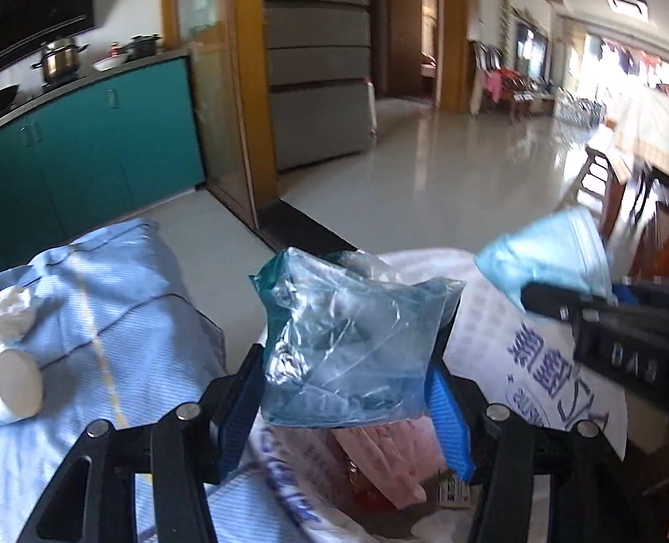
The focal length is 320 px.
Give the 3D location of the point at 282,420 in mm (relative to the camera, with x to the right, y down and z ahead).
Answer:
(-18, 51, 100)

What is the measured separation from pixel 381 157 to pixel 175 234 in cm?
133.3

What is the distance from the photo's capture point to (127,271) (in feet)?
0.870

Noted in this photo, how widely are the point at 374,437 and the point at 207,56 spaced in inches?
56.96

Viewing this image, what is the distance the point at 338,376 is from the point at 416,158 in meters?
2.099

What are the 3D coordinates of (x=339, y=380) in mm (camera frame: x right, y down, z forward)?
(2, 37, 105)

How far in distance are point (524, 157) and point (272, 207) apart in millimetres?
2032

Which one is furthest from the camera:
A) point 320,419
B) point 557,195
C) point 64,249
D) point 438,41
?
point 438,41

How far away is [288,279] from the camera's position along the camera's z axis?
118 millimetres

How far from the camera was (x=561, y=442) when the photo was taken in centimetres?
5.9

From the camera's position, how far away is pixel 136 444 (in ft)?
0.201

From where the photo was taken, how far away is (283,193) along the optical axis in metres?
1.567

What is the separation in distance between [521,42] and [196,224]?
17.495 feet

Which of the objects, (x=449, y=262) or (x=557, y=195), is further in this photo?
(x=557, y=195)

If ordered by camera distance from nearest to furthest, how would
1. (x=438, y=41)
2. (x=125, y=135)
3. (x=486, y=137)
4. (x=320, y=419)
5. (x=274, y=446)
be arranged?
1. (x=320, y=419)
2. (x=274, y=446)
3. (x=125, y=135)
4. (x=486, y=137)
5. (x=438, y=41)

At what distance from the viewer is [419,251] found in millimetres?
303

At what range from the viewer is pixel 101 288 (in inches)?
9.71

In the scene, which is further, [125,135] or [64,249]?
[125,135]

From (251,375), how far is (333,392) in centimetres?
2.9

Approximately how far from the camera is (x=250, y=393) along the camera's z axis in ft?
0.294

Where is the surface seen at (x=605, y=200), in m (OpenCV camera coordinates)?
(1.036, -0.271, 0.888)

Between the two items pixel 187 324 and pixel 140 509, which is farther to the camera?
pixel 187 324

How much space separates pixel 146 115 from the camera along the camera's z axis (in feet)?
4.064
